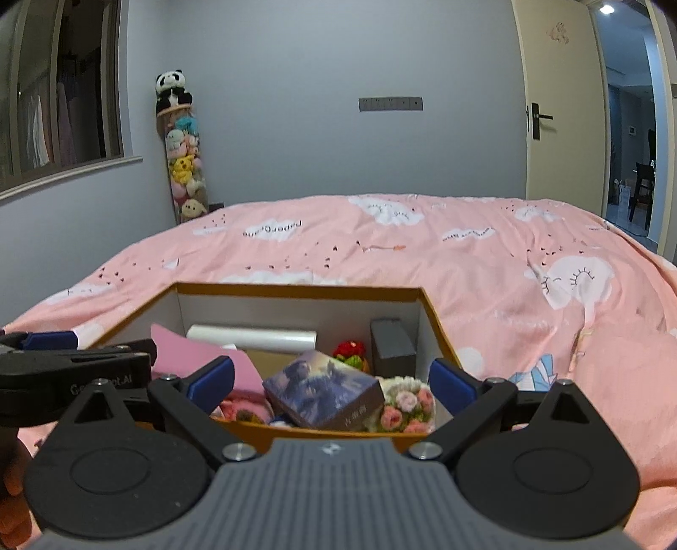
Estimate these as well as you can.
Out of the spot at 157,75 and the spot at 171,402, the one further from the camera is the spot at 157,75.
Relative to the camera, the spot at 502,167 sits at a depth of 6.1 ft.
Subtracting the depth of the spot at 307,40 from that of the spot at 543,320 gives -4.4 ft.
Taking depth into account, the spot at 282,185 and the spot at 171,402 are 7.3 ft apart.
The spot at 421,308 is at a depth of 1.1 ft.
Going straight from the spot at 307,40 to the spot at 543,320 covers 7.3 ft.
